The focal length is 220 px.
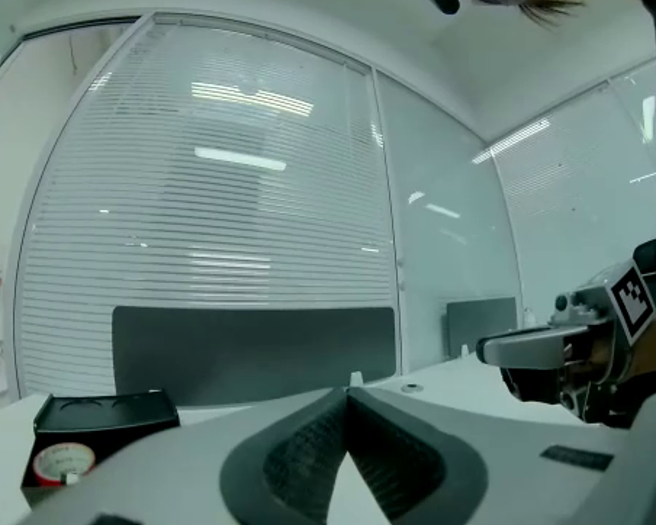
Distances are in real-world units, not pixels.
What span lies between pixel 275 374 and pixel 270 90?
995 millimetres

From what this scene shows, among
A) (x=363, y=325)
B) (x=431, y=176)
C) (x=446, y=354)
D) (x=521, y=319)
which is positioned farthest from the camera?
(x=521, y=319)

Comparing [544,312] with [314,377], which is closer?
[314,377]

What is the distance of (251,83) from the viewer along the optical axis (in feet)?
2.323

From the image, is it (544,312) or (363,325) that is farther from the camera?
(544,312)

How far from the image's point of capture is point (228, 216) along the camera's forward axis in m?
0.601

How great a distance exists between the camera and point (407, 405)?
78 millimetres

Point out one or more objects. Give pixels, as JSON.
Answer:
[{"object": "box", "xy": [102, 415]}]

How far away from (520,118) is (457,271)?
4.790 ft

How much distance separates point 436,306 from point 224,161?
947 mm

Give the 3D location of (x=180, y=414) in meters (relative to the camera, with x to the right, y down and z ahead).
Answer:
(-0.377, 0.372, 0.426)

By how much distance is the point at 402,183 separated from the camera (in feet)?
2.927

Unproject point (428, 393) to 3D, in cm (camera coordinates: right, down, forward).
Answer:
(28.5, 37.7, 52.5)

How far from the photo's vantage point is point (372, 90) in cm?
97.1

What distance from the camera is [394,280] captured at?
30.43 inches

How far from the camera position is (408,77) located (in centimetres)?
115.9

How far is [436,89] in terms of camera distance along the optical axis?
128.6cm

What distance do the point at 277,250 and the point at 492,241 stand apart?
4.221ft
